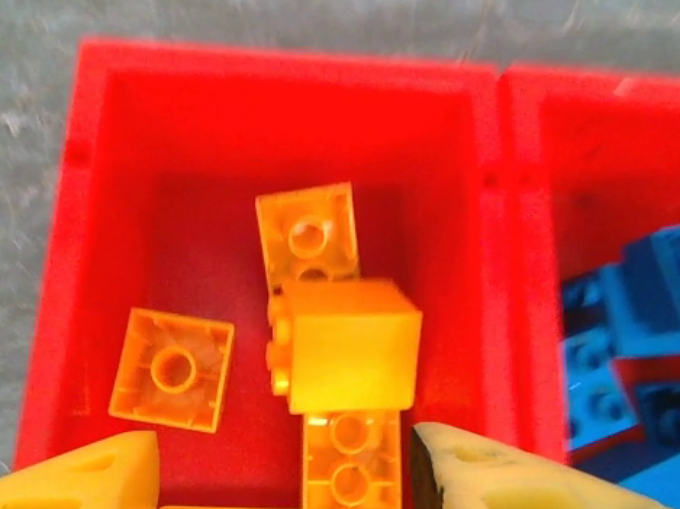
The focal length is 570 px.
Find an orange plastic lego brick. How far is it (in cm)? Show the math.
Location: (170, 382)
Edges: (163, 423), (180, 316)
Size in the image = sqrt((180 - 163)^2 + (423 - 316)^2) = 108 px
True size ≈ 3.2 cm
Depth = focal length * true size / size in the image = 570 * 3.2 / 108 = 16.9 cm
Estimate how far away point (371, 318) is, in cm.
17.0
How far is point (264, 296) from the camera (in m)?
0.218
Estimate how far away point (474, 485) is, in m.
0.070
